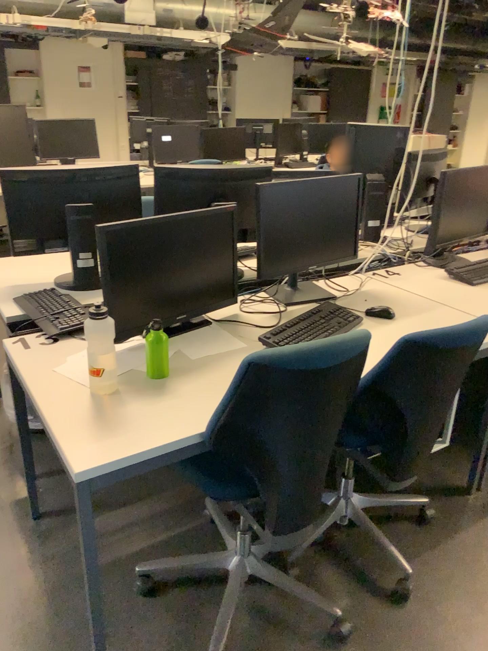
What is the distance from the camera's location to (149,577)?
173cm

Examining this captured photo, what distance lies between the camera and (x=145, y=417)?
1.37 meters

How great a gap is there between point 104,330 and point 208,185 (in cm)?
112

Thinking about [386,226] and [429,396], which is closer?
[429,396]

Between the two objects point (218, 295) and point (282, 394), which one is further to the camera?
point (218, 295)

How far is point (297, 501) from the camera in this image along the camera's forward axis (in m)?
1.37

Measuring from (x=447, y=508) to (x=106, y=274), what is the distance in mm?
1601

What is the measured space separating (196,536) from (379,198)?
78.0 inches

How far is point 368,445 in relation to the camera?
1.72 m

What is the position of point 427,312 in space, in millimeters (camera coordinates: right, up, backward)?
(709, 21, -2080)

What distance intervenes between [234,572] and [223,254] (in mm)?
1076

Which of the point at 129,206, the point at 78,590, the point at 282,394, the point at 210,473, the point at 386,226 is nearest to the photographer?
the point at 282,394

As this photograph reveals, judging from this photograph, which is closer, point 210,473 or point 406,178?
point 210,473

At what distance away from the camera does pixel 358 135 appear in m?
3.04

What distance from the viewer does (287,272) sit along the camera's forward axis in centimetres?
216

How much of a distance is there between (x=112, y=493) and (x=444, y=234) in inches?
84.6

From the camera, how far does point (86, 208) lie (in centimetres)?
222

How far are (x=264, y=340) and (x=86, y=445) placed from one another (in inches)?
23.6

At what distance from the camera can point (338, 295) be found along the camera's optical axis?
2275 millimetres

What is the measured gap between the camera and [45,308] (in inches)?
77.4

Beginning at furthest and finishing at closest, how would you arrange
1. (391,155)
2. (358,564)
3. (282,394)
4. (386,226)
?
(391,155)
(386,226)
(358,564)
(282,394)

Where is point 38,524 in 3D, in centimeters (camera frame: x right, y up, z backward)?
(-76, -76, -200)

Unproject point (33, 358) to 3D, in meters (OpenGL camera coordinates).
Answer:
(-0.64, -0.12, -1.65)
